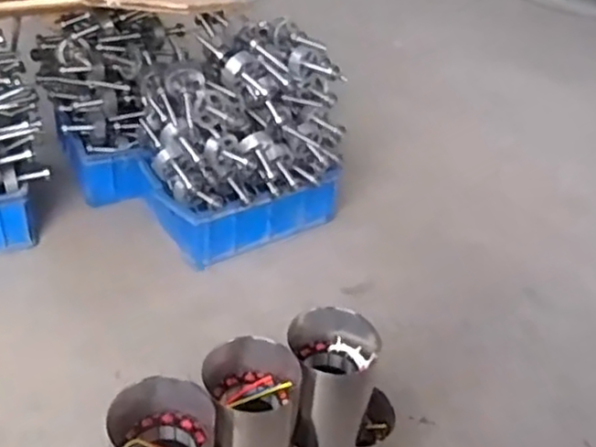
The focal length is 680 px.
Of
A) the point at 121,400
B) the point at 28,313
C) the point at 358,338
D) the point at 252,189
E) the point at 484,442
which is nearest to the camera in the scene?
the point at 121,400

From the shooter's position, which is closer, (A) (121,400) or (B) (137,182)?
(A) (121,400)

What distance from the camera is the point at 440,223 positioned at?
1.657 metres

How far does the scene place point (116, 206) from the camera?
1587 mm

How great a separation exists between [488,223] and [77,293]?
3.185ft

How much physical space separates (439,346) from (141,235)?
687 millimetres

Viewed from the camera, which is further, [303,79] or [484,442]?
[303,79]

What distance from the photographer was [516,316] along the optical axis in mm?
1408

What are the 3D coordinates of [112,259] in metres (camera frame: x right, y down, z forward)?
(-0.402, 0.077, 1.465)

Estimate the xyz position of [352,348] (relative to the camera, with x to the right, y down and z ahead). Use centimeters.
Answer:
(7.3, 17.1, 94.8)

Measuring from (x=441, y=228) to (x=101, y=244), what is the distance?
795 mm

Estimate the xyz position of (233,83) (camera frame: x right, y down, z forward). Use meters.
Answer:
(-0.125, -0.271, 1.307)

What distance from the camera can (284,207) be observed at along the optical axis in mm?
1530

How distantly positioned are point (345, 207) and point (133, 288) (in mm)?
551

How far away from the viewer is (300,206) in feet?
5.115

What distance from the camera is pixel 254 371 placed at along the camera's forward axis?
0.910m

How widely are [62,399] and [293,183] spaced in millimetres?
625

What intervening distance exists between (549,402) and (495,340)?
0.150 meters

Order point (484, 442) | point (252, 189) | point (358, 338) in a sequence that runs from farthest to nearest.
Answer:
point (252, 189) > point (484, 442) > point (358, 338)

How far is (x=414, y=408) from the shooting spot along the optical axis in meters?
1.201

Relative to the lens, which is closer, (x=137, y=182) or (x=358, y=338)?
(x=358, y=338)

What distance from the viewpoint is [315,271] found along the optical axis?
1.445 metres

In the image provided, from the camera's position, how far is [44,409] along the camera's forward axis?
1135 mm
